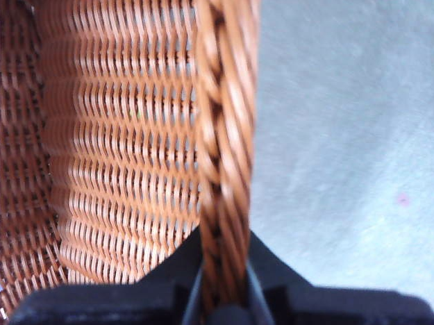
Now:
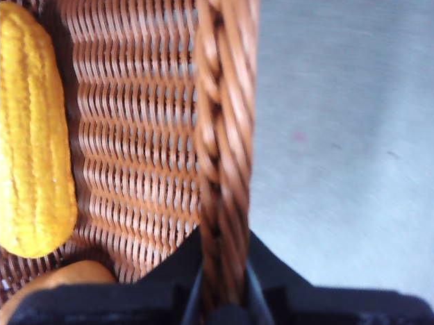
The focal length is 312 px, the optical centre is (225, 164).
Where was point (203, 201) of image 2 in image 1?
moved
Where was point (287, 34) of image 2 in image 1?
[409, 80]
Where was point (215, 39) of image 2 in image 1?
moved
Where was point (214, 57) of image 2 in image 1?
moved
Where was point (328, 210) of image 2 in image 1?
[415, 283]
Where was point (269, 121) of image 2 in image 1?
[367, 173]
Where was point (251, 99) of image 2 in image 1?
moved
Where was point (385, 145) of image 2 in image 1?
out of view
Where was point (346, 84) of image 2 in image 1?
out of view
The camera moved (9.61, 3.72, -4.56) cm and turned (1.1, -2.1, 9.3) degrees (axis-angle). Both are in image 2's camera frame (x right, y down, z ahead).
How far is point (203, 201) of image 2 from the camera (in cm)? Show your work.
Same point in image 1: it moved, so can't triangulate
Estimated depth ≈ 9.1 cm
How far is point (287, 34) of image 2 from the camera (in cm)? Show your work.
Same point in image 1: (409, 80)
Lens distortion: small
Without the rotation = (409, 80) rotated by (-1.1, 2.1, -9.3) degrees = (408, 55)
Shift in x = 408 - 287 = 121 px
Pixels from centre = 408 - 225 = 183 px
Depth = (focal length × move right - pixels from centre × move ahead) / shift = (312 × 9.61 - 183 × (-4.56)) / 121 = (2998.32 - (-834.48)) / 121 = 3832.8 / 121 = 31.7 cm
